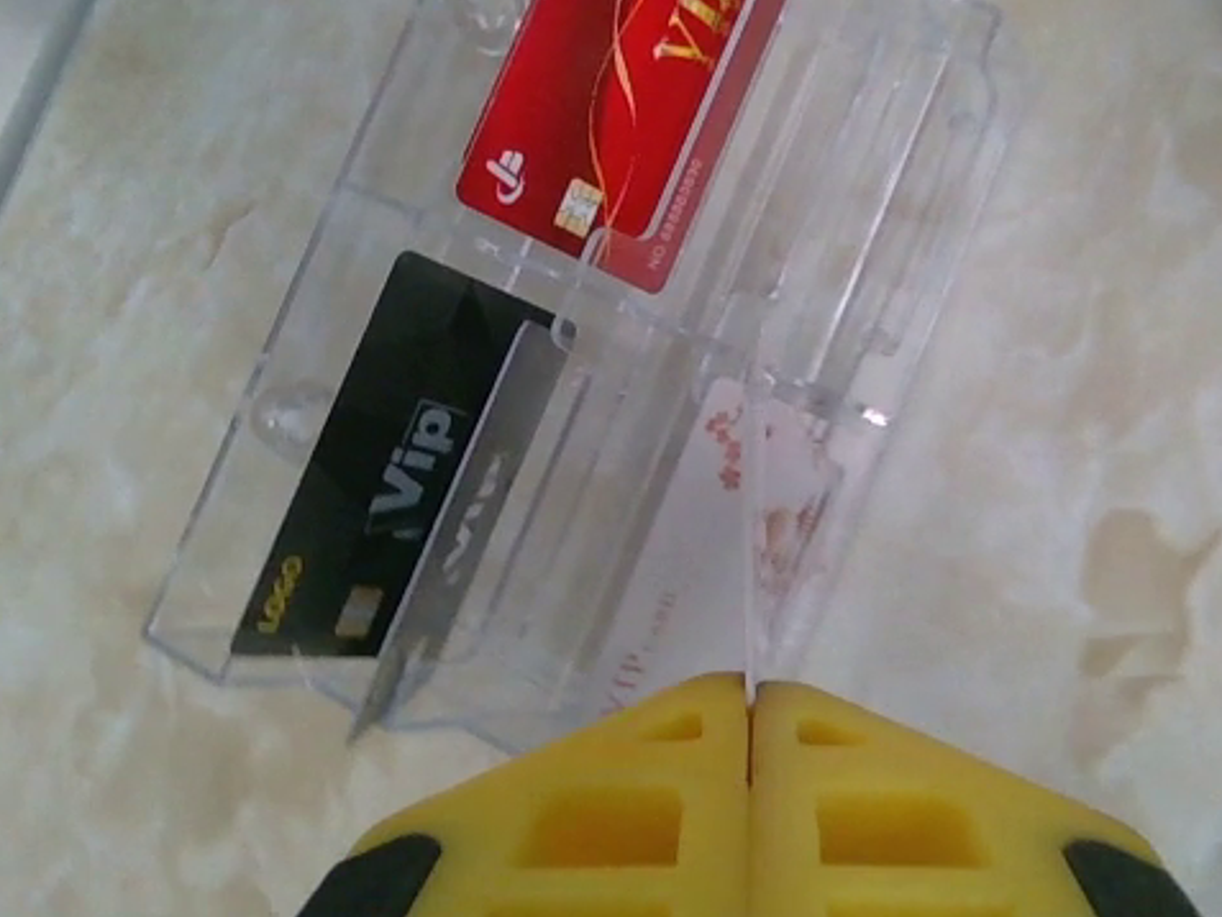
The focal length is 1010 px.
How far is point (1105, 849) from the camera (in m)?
0.06
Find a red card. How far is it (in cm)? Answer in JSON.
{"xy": [616, 101], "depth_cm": 21.4}
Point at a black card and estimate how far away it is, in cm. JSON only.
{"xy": [439, 339], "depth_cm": 20.5}
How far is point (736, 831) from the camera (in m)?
0.07
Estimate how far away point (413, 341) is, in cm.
20.1
